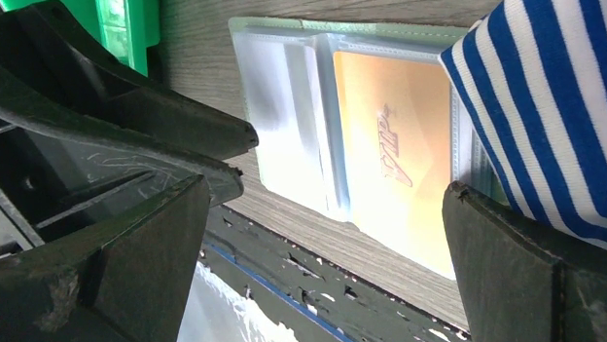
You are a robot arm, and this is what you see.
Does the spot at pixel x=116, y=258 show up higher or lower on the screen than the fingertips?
lower

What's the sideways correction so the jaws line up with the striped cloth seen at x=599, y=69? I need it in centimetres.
5.6 centimetres right

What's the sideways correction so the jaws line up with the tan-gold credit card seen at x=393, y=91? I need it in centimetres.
2.5 centimetres right

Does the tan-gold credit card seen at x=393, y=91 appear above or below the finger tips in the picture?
above

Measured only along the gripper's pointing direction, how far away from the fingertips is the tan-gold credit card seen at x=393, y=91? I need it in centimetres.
about 2.8 centimetres

